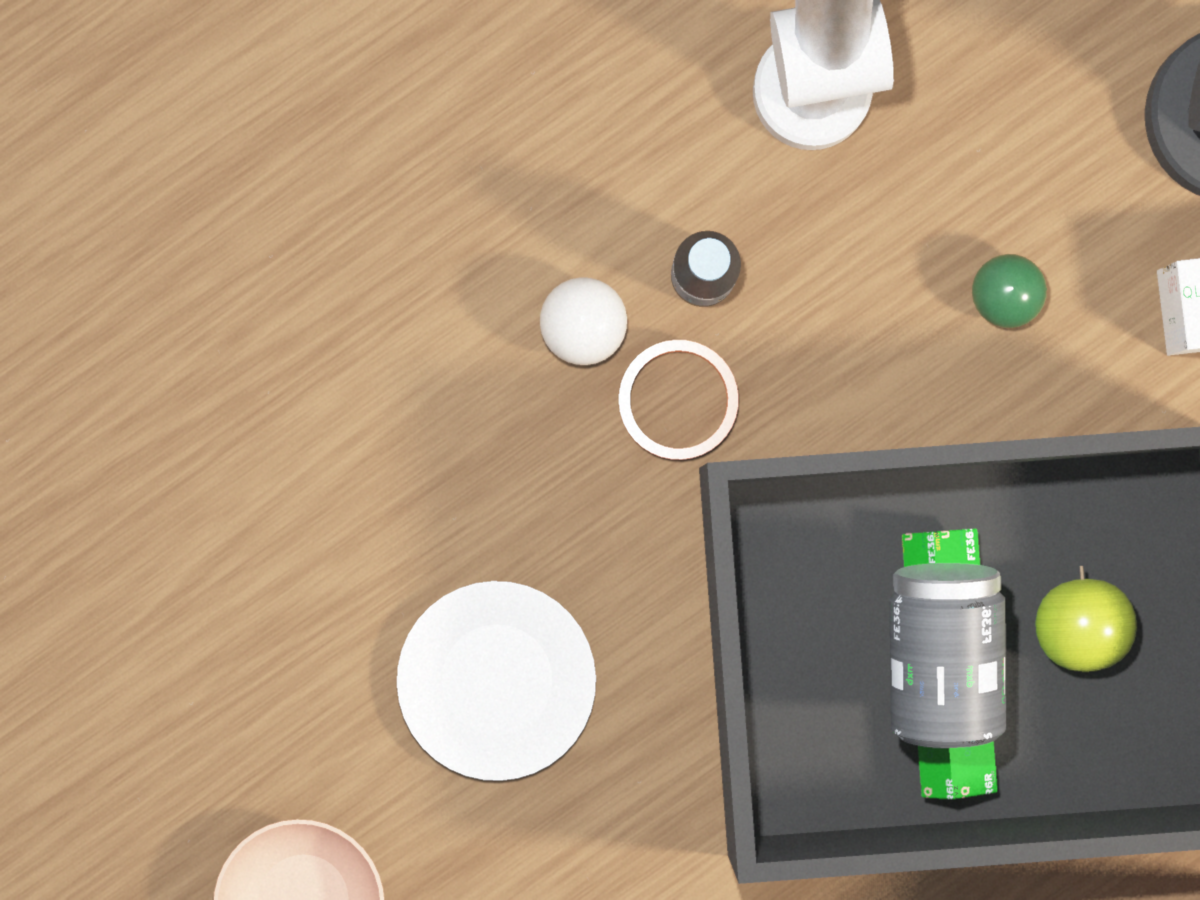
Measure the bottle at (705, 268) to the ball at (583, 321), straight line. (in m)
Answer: 0.11 metres.
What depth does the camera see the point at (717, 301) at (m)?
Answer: 2.14 metres.
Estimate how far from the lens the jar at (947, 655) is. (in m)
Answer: 2.02 metres.
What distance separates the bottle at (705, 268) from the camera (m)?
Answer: 2.04 metres.
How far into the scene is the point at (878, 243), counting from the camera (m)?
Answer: 2.17 metres.
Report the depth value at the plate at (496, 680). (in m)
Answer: 2.16 metres.
